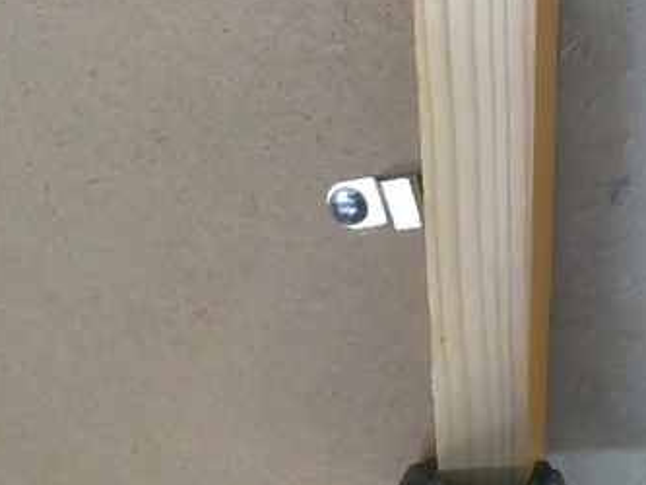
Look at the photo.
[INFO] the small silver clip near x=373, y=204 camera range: 14.0 cm
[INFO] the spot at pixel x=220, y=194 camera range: 15.2 cm
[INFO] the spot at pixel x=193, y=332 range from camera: 17.0 cm
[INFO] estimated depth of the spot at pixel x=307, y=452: 17.4 cm
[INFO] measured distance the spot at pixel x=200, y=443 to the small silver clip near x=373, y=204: 7.3 cm
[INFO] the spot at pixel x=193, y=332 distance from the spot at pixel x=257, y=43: 6.0 cm
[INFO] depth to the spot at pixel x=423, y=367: 15.3 cm
